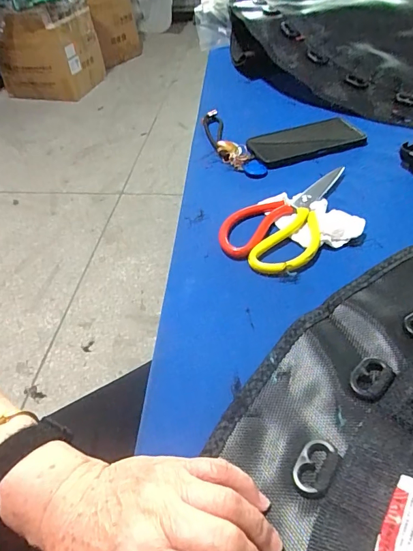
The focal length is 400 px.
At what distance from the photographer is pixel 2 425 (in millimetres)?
295

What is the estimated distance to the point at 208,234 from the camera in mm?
472

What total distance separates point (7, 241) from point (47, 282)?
0.392 meters

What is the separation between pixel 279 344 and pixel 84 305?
113.0 centimetres

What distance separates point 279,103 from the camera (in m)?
0.735

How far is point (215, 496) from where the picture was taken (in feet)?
0.784

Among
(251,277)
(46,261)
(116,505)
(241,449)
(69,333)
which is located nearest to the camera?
(116,505)

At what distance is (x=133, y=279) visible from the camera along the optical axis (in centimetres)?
146.8

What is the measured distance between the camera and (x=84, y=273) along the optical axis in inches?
59.09

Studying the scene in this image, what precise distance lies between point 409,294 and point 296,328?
120 mm

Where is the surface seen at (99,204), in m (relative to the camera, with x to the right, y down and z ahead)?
(-0.484, -0.318, 1.821)

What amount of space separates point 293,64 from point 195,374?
621 millimetres

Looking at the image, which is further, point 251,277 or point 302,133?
point 302,133

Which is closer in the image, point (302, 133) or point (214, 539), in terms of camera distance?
point (214, 539)

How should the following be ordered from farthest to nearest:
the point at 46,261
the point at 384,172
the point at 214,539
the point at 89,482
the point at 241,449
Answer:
the point at 46,261 → the point at 384,172 → the point at 241,449 → the point at 89,482 → the point at 214,539

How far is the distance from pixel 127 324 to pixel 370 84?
957 mm

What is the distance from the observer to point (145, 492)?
241mm

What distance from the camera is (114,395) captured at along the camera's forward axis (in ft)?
1.725

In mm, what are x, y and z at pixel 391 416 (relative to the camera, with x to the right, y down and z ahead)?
(140, 106, 304)

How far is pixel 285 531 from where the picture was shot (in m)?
0.260

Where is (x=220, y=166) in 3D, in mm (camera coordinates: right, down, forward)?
(20, -155, 577)

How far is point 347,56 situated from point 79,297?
42.62 inches
